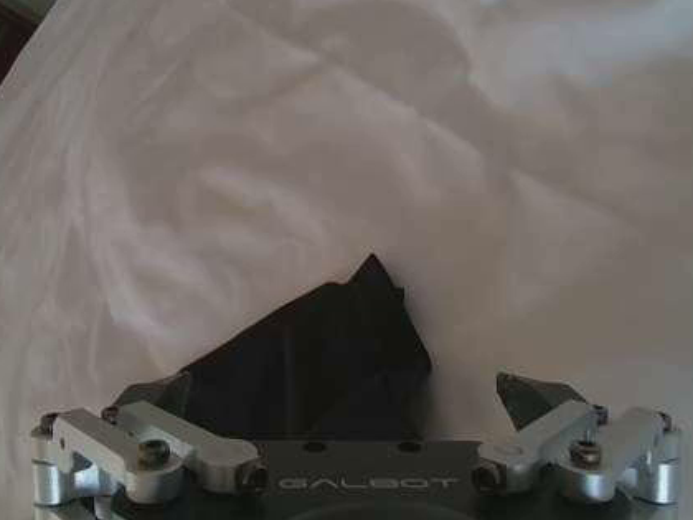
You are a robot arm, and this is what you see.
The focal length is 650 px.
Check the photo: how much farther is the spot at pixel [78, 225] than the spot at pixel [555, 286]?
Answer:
~13.6in
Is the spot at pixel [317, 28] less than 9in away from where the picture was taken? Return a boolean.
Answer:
false
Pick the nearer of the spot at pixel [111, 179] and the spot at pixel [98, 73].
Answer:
the spot at pixel [111, 179]
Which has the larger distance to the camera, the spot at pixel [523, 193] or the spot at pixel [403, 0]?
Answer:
the spot at pixel [403, 0]
